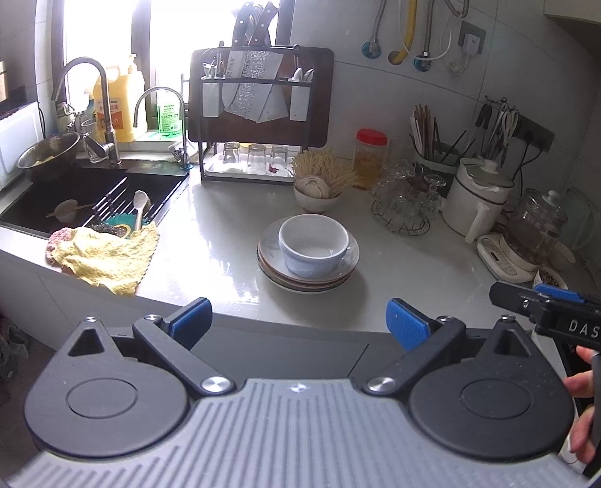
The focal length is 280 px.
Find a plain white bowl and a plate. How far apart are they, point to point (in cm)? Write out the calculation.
Plain white bowl: at (314, 243), depth ≈ 54.8 cm
Plate: at (270, 249), depth ≈ 51.8 cm
Offset in the image plane ≈ 8.3 cm
Depth offset = 54.8 - 51.8 = 3.0 cm
Distance = √(offset in the image plane² + depth offset²) = √(8.3² + 3.0²) = 8.8 cm
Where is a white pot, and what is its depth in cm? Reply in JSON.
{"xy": [472, 209], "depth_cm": 65.2}
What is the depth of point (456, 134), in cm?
78.8
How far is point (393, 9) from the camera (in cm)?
56.1
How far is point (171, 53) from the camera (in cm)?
78.1
